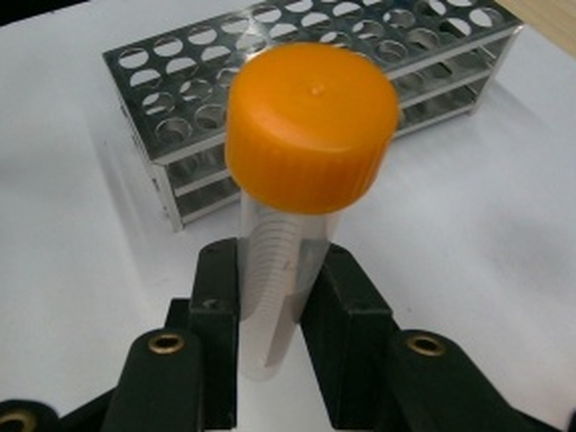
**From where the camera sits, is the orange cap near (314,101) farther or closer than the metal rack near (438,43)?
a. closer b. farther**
a

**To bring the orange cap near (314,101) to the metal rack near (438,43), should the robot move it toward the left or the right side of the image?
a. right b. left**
a

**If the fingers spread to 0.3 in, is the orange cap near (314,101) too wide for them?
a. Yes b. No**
a

